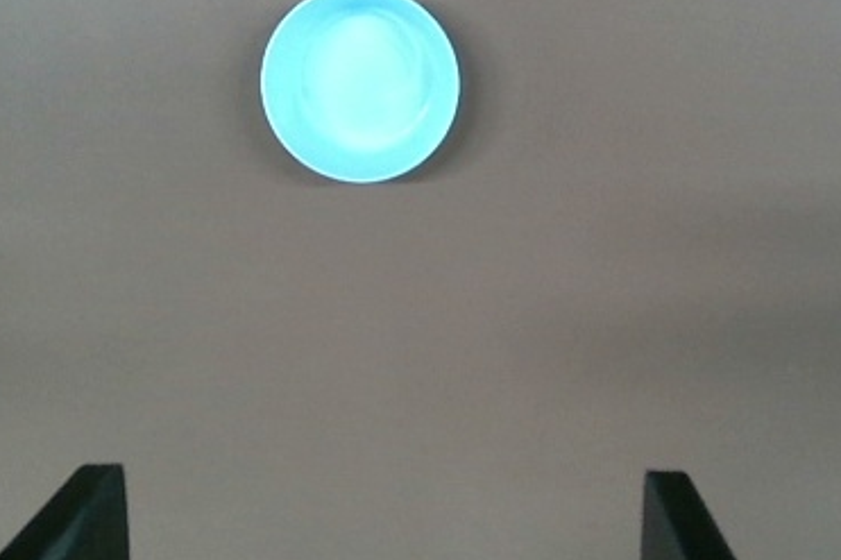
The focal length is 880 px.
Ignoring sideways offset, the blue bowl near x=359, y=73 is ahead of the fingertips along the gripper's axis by 41.6 centimetres.
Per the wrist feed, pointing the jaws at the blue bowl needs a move up.
